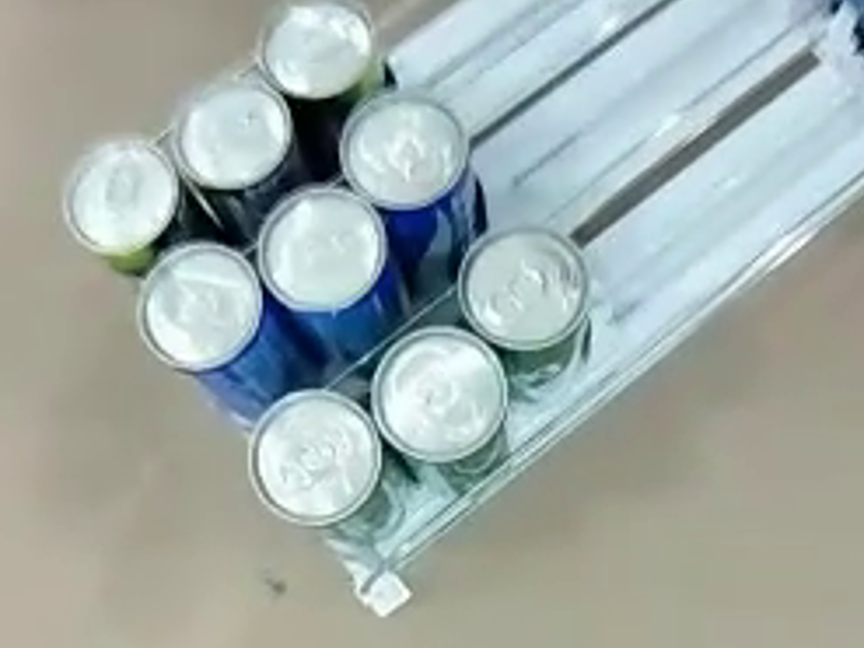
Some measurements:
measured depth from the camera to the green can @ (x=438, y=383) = 48.1 cm.
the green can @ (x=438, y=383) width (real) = 4.9 cm.
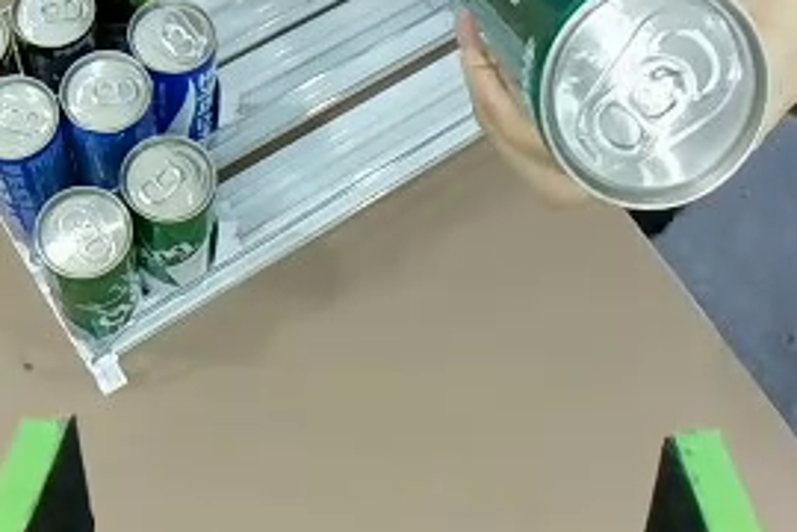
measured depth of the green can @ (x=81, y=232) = 54.5 cm.
